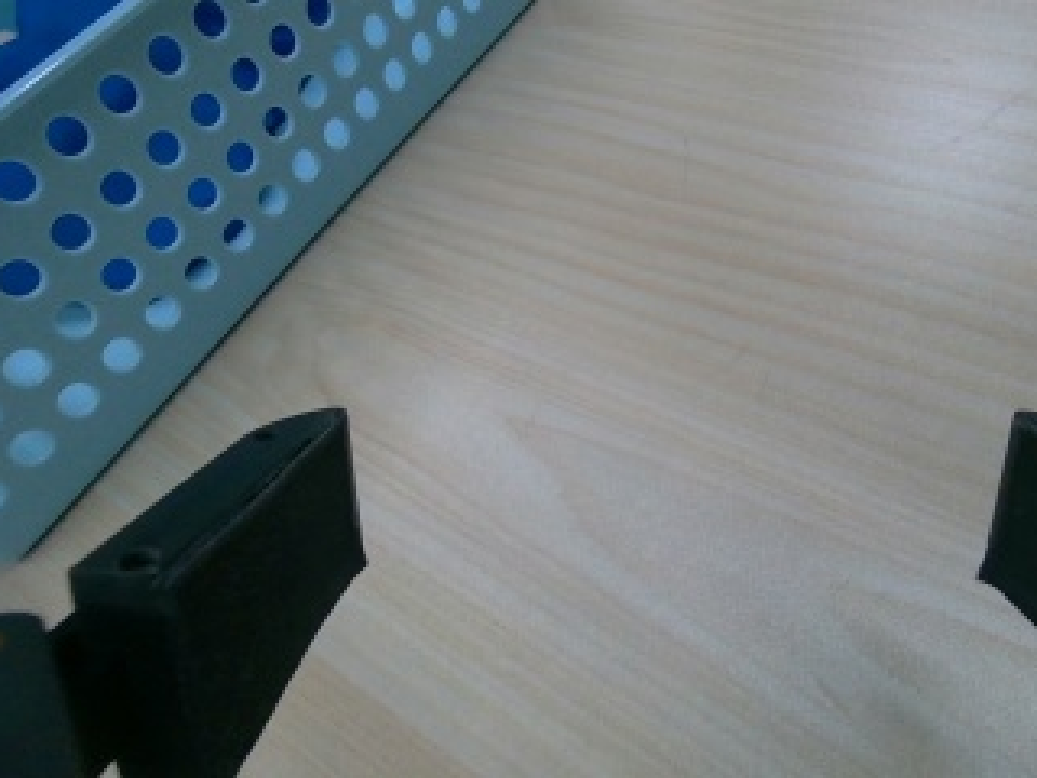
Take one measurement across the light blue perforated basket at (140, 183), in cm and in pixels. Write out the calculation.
Real size: about 7.8 cm
Edges: (20, 84), (254, 299)
Apparent size = sqrt((254 - 20)^2 + (299 - 84)^2) = 318 px
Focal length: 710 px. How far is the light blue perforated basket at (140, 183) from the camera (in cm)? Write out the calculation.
Distance from the camera = focal length * real size / apparent size = 710 * 7.8 / 318 = 17.4 cm
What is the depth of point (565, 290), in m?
0.199
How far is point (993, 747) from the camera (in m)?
0.126
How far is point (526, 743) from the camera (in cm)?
14.0
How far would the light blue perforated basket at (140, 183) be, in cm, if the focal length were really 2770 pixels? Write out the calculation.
Distance from the camera = focal length * real size / apparent size = 2770 * 7.8 / 318 = 67.9 cm
